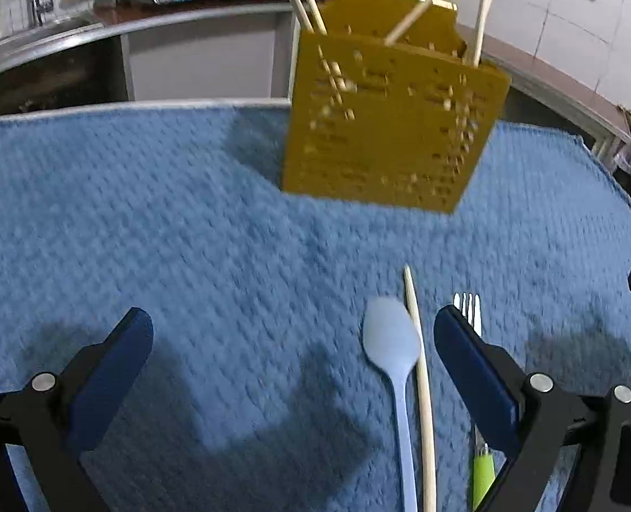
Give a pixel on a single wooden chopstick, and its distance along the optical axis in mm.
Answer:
(422, 394), 170 mm

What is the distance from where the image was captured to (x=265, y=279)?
8.25 inches

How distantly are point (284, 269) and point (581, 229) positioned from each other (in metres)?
0.336

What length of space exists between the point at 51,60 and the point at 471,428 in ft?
3.501

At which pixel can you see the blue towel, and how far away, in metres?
(67, 222), 0.207 metres

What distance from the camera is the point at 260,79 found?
113.6 centimetres

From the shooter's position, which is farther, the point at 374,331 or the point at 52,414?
the point at 374,331

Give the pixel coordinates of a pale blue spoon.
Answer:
(395, 371)

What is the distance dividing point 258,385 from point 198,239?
10.6 cm

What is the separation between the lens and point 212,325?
18.4 cm

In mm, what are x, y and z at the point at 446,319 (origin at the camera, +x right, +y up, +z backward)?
(43, -22, -107)

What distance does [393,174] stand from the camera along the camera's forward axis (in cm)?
25.2

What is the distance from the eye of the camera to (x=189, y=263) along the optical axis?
0.681 feet

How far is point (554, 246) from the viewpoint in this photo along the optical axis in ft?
0.908

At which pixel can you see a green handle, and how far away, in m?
(482, 477), 0.138 m

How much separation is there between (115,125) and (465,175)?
33.9cm

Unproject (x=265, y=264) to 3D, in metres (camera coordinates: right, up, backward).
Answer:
(-0.031, -0.006, -0.217)

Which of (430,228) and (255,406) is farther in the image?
(430,228)

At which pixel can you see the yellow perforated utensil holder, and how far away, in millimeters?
(389, 127), 222 millimeters

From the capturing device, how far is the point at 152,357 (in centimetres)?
16.3

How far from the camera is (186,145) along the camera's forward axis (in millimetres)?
289

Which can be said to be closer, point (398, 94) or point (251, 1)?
point (398, 94)
